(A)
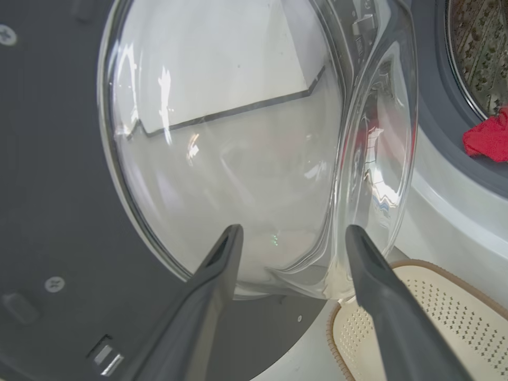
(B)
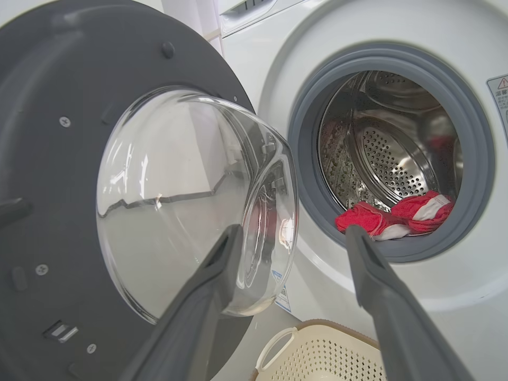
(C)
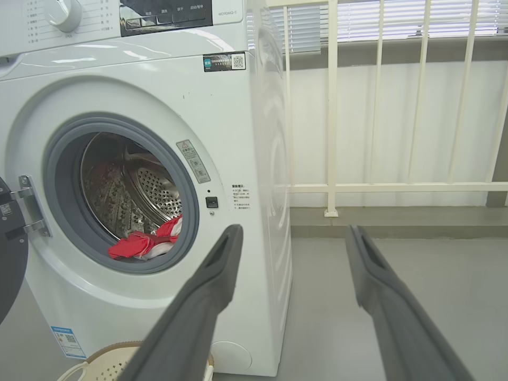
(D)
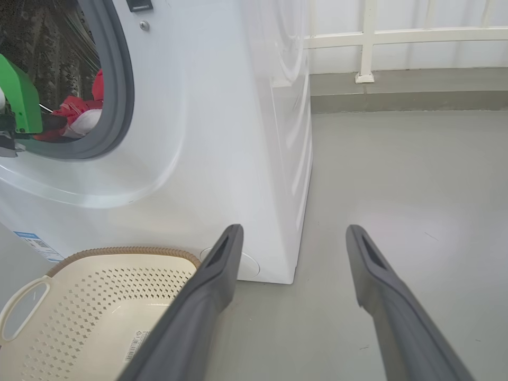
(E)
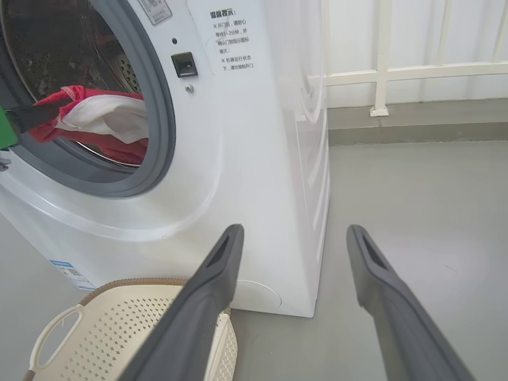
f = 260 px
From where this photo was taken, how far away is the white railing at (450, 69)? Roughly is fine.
That's 801 mm.
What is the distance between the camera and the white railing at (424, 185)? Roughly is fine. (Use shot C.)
Roughly 1113 mm.
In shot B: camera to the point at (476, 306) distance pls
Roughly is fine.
The point at (476, 306) sits about 298 mm away.
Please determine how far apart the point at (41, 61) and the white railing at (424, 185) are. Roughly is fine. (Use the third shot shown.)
Somewhere around 1331 mm.
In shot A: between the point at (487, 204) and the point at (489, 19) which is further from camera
The point at (489, 19), by depth.
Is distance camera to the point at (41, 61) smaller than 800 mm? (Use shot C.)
Yes
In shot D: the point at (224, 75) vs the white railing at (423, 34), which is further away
I'd go with the white railing at (423, 34).
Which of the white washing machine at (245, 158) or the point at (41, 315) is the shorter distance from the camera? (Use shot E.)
That's the white washing machine at (245, 158).
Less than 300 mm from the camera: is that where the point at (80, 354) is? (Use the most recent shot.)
No
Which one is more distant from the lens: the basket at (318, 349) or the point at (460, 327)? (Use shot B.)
My answer is the basket at (318, 349).
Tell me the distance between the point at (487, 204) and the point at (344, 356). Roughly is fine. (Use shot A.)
Approximately 287 mm.
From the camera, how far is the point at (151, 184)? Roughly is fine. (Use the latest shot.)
I'd estimate 377 mm.
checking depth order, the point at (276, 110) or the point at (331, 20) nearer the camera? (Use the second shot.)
The point at (331, 20) is in front.
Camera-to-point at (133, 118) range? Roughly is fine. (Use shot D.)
Its depth is about 306 mm.
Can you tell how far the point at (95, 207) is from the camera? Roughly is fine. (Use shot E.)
Roughly 452 mm.
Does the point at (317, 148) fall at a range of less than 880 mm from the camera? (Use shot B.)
Yes
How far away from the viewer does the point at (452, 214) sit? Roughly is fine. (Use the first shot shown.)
About 359 mm.
